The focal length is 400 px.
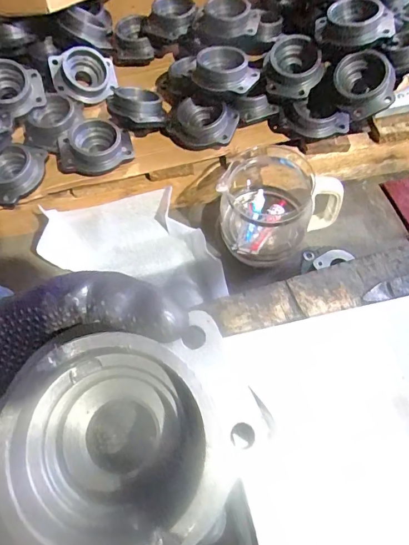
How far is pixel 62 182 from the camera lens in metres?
0.701

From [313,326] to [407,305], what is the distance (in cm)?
9.7

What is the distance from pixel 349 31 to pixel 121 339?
2.083 feet

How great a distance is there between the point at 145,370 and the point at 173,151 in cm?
60.1

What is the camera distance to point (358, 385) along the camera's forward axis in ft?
1.179

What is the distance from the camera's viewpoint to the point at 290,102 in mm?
671

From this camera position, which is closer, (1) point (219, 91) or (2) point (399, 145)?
(1) point (219, 91)

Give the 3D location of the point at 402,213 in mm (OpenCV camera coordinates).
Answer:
(371, -110, 747)

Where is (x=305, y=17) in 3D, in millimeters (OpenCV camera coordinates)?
(184, -462, 723)

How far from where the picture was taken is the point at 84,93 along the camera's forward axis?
0.745 m

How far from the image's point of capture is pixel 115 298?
17.5 centimetres

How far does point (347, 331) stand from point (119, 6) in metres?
0.895

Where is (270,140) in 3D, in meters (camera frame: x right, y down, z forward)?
(0.119, -0.239, 0.720)

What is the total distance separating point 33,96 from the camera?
0.693 meters

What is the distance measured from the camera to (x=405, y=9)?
718mm

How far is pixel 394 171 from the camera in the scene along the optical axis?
0.792 m

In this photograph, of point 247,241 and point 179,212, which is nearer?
point 247,241

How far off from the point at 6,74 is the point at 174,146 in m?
0.309

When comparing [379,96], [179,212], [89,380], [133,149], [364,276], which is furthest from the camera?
[179,212]

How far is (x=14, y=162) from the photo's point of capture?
69.3 centimetres

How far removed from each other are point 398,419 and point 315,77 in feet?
1.742

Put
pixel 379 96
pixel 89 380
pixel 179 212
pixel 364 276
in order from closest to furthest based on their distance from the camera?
pixel 89 380 → pixel 364 276 → pixel 379 96 → pixel 179 212
